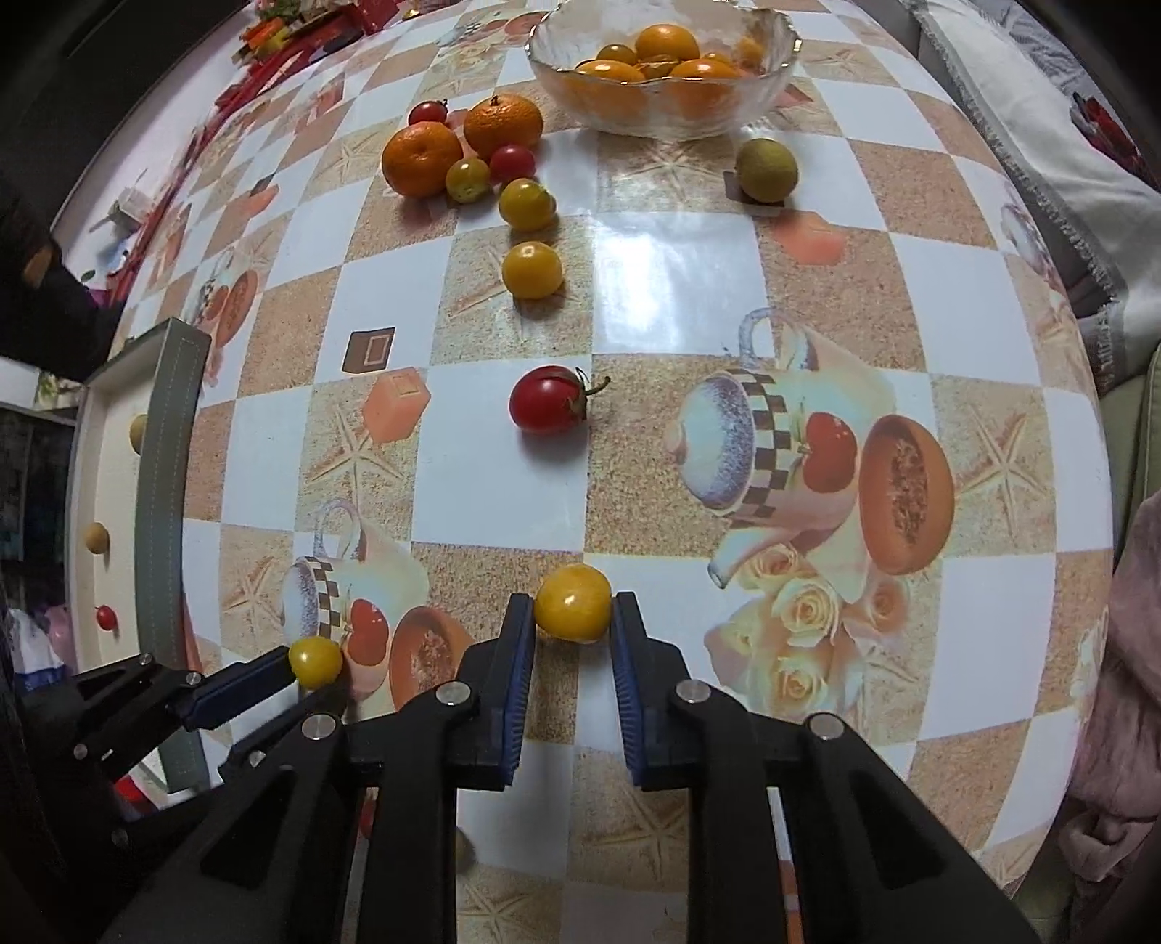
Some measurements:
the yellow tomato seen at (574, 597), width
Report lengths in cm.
2.0
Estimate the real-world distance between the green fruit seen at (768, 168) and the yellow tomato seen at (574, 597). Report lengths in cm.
16.2
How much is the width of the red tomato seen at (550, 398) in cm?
2.3
